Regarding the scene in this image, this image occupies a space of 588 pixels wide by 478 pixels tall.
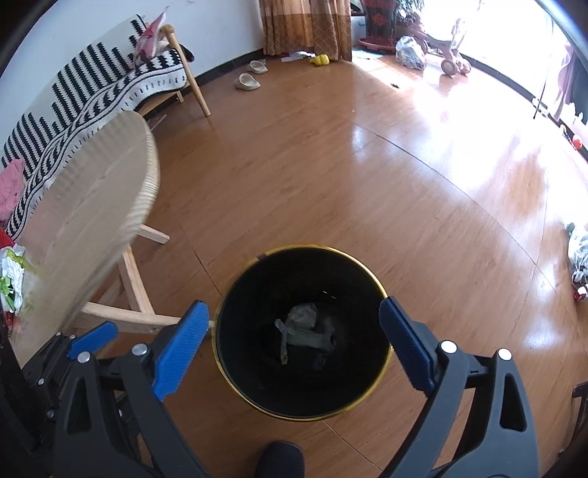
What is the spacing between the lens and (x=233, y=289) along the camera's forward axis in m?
0.32

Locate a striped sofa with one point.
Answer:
[92, 92]

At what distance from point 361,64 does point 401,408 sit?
191.1 cm

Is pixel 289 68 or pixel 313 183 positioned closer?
pixel 313 183

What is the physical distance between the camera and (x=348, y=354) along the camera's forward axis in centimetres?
41.9

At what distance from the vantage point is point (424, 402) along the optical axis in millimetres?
366

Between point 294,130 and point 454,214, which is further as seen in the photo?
point 294,130

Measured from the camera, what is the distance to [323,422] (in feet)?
1.29

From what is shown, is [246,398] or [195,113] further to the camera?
[195,113]

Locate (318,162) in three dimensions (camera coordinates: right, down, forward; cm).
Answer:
(8.2, -27.5, 75.5)

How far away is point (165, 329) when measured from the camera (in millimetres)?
80

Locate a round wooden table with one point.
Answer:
(85,205)

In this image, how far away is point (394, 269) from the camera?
21.22 inches

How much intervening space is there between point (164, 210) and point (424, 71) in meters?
1.96

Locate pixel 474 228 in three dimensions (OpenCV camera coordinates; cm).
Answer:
(56.6, -4.1, 54.5)

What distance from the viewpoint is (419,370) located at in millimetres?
63

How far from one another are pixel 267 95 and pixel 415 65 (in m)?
1.19

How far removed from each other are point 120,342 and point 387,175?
1075mm

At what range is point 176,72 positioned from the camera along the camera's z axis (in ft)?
2.44
